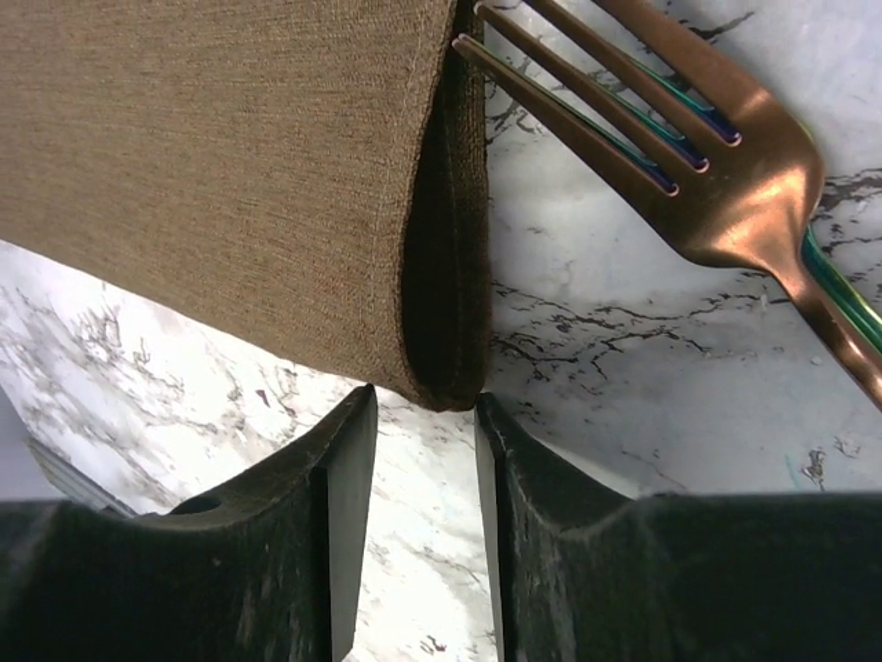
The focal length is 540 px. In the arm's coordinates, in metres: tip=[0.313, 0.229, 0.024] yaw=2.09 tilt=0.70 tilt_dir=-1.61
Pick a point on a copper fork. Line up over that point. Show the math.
Copper fork: at (717, 166)
Where the gripper would land: (448, 385)
Offset right in the image: about 0.060 m
Offset up in the image: about 0.071 m
Image right, in the arm's axes = (cos(yaw), sin(yaw)) = (cos(2.09), sin(2.09)) = (-0.496, 0.868)
Image up, in the arm's axes = (-sin(yaw), cos(yaw)) = (-0.868, -0.496)
Move = offset right * image right + offset up * image up = 0.060 * (-0.496, 0.868) + 0.071 * (-0.868, -0.496) = (-0.091, 0.017) m
Goal = tip + move = (0.313, 0.229) + (-0.091, 0.017) = (0.222, 0.246) m
Distance to move = sqrt((-0.091)^2 + 0.017^2) = 0.093 m
Lined up to begin with (within 0.02 m)? 0.093 >= 0.02, so no
